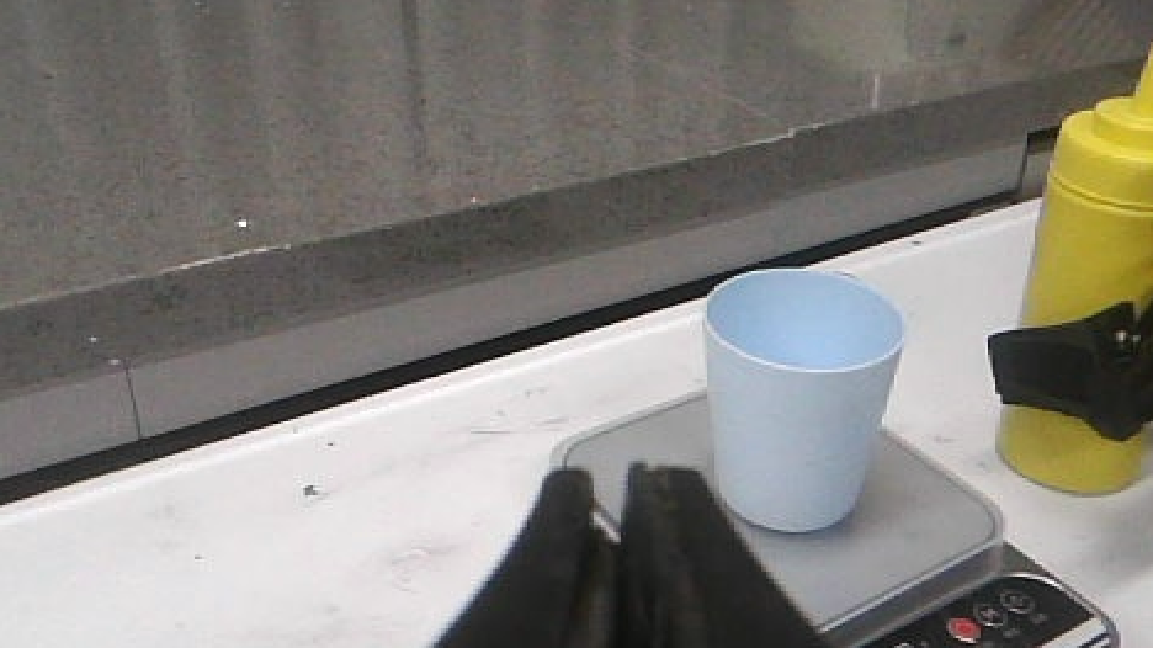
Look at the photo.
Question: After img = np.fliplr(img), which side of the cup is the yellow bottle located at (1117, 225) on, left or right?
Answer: left

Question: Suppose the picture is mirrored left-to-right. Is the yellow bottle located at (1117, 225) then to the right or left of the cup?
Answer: left

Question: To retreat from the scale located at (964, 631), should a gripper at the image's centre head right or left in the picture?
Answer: left

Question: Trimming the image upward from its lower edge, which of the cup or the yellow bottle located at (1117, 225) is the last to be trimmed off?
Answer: the yellow bottle

